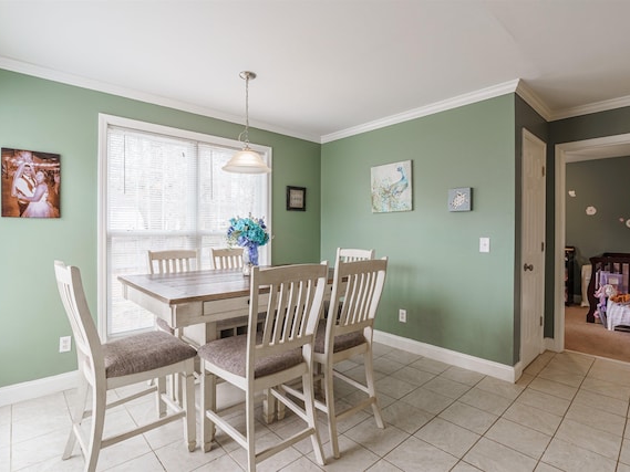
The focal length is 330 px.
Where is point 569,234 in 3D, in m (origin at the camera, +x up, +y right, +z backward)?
(0.02, 4.48, -5.70)

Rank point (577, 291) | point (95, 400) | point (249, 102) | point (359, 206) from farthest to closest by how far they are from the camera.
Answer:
1. point (577, 291)
2. point (359, 206)
3. point (249, 102)
4. point (95, 400)

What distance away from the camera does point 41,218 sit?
2529 mm

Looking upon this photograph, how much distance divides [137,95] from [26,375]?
242cm

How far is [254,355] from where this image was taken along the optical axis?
1.57 meters

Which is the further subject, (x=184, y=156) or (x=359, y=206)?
(x=359, y=206)

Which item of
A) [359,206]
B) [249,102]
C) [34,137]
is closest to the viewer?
[34,137]

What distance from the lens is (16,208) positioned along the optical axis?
244cm

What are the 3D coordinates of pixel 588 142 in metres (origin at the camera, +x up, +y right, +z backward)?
(0.93, 2.70, -3.20)

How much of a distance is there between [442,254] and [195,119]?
9.23 feet

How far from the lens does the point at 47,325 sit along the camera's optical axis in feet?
8.40

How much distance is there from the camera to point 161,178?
3166 mm

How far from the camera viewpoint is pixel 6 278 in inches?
94.9

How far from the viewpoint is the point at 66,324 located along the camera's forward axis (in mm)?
2644

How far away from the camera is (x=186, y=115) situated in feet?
10.8

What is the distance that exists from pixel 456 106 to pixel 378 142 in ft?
3.09

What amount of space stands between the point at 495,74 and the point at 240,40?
1.96m

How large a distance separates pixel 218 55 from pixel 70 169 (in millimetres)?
1506

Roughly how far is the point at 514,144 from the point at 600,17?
3.27ft

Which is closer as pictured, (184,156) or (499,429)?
(499,429)

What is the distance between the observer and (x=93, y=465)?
5.06 feet

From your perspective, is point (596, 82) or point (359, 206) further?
point (359, 206)

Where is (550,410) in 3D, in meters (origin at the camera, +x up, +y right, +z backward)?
(-1.23, 1.66, -2.28)
